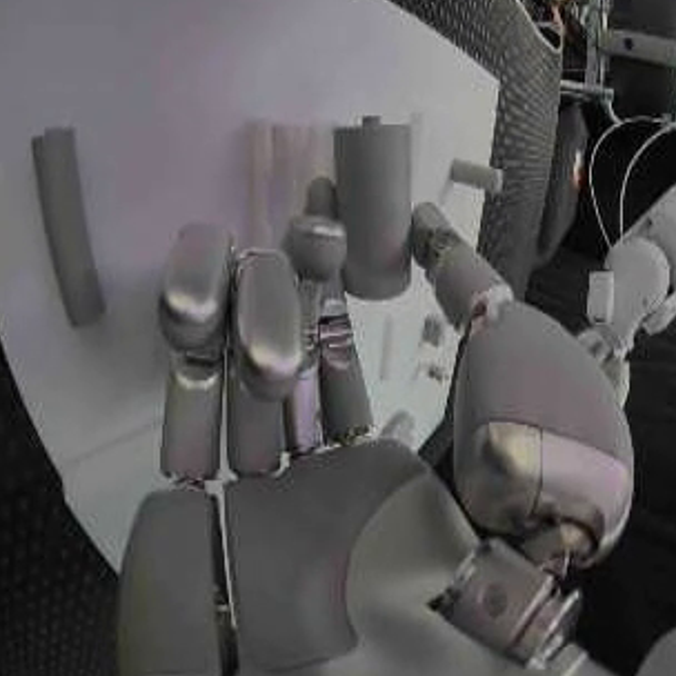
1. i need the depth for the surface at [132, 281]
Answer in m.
Its depth is about 0.103 m.
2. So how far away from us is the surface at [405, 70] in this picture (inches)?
Around 5.8 in.
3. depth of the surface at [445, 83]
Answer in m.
Close to 0.177 m.
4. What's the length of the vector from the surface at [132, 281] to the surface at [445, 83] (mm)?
They're about 223 mm apart.
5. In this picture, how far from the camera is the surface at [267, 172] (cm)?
I'd say 11.7 cm.
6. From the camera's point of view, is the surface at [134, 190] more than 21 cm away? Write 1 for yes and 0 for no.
0
